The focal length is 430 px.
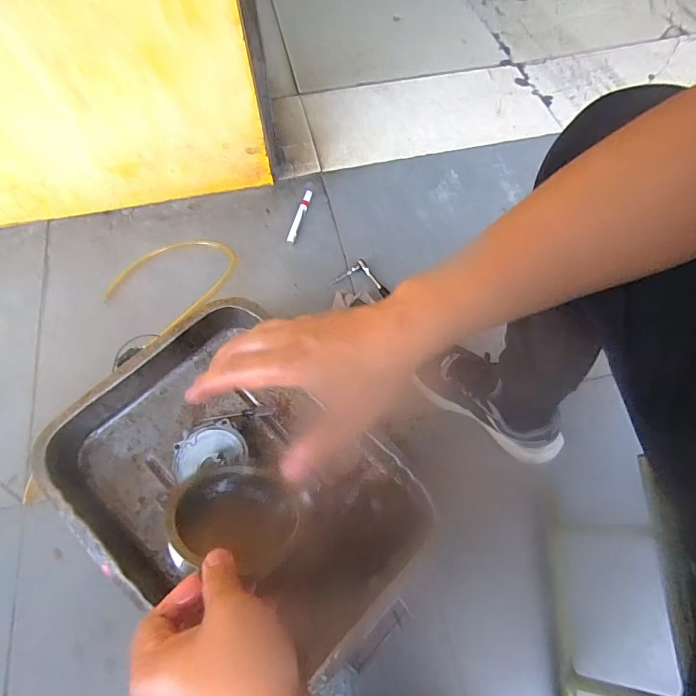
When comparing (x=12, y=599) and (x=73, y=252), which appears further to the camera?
(x=73, y=252)

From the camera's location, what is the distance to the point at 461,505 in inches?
26.27

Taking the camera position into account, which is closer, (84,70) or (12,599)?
(12,599)

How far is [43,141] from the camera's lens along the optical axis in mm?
799

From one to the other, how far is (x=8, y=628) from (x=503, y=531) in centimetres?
74.1

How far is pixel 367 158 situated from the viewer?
3.266 feet

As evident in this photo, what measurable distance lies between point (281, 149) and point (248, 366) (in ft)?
2.83

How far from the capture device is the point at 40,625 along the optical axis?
0.60 metres

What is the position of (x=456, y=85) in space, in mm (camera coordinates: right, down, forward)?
(270, -653, 1077)

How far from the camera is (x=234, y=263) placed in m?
0.86

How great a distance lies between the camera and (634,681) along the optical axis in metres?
0.57

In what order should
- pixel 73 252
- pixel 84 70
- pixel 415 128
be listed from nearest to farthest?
pixel 84 70
pixel 73 252
pixel 415 128

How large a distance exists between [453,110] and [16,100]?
2.933ft

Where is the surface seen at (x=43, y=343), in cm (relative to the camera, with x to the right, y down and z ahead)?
(-58.1, -0.9, 82.8)

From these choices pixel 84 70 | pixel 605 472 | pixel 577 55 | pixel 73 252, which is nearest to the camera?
pixel 605 472

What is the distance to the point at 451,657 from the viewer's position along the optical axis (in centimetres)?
59.7

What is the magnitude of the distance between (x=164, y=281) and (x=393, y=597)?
67.7cm

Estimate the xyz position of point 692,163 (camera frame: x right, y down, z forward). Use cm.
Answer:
(18.5, -9.9, 23.2)

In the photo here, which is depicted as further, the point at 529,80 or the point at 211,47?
the point at 529,80

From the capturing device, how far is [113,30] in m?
0.68

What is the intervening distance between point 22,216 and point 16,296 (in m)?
0.18

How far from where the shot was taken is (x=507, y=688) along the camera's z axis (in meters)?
0.58

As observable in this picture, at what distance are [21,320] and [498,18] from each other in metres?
1.45
